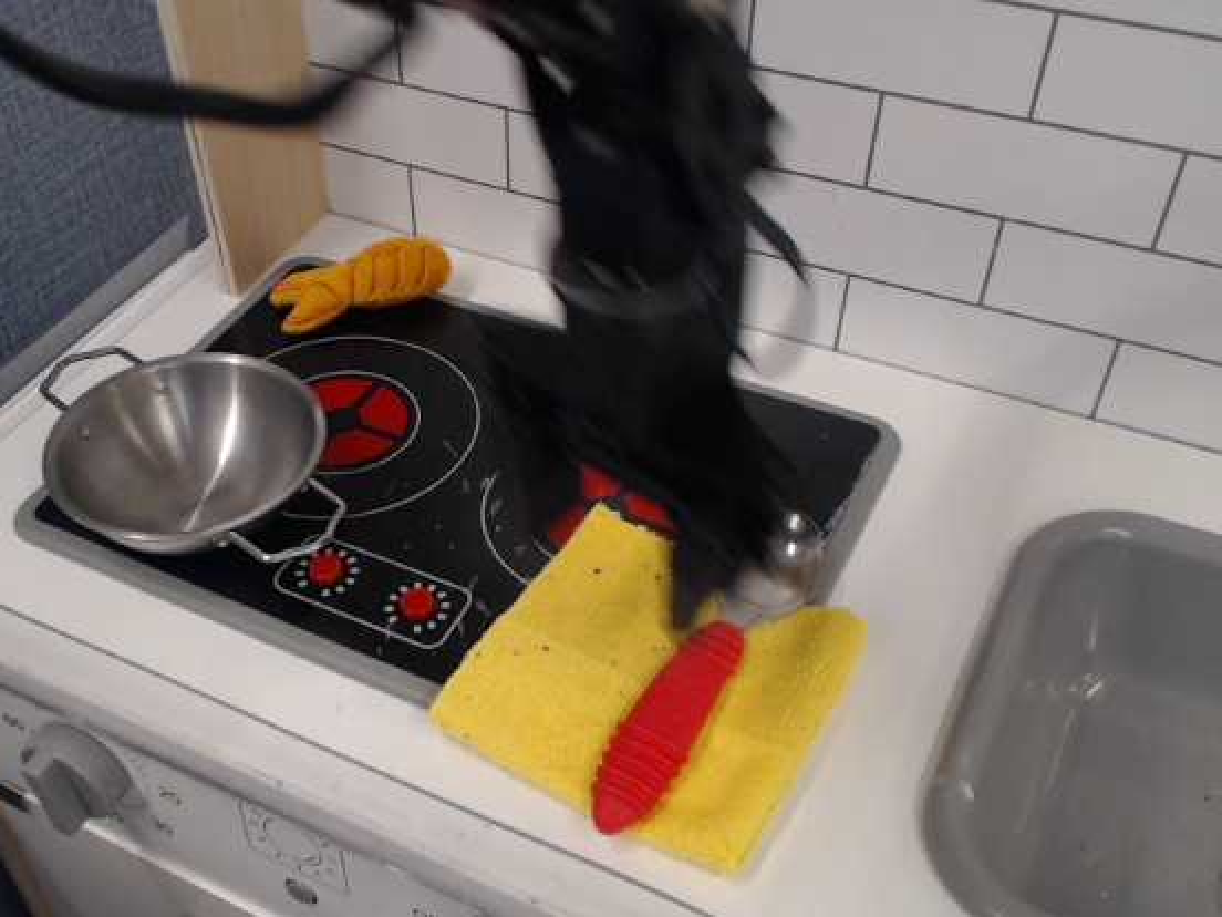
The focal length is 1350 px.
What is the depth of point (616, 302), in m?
0.315
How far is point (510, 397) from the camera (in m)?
0.383
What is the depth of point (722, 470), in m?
0.339
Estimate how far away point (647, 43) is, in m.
0.255
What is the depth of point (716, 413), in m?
0.353
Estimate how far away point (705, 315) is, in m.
0.344
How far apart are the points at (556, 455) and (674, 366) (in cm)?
6.8
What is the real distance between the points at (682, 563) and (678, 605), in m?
0.019
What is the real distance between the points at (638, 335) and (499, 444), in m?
0.075
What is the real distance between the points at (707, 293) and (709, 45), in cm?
7.7
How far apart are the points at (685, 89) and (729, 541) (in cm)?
12.4
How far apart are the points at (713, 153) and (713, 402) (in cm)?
7.8
